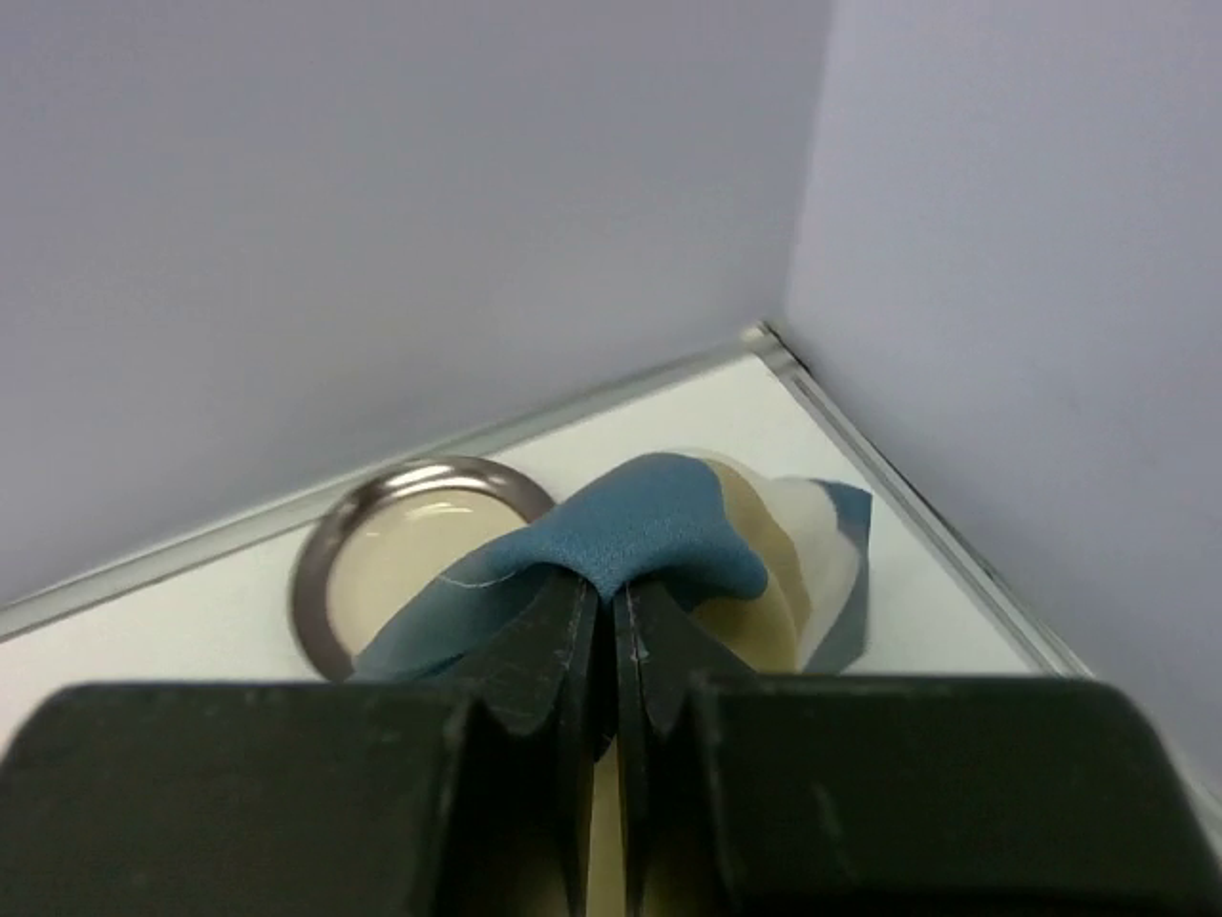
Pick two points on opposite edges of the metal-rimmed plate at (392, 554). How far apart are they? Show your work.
Physical size ~ 21.0 cm
Edges: (295, 629), (494, 463)
Size in the image = sqrt((494 - 295)**2 + (629 - 463)**2) = 259 px
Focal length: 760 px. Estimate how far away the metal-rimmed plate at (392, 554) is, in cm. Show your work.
Distance = focal length * physical size / size in the image = 760 * 21.0 / 259 = 61.6 cm
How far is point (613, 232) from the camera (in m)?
0.641
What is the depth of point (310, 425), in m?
0.647
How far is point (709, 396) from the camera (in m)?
0.744
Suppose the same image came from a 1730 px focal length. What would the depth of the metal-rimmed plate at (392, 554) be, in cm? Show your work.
Distance = focal length * physical size / size in the image = 1730 * 21.0 / 259 = 140.3 cm
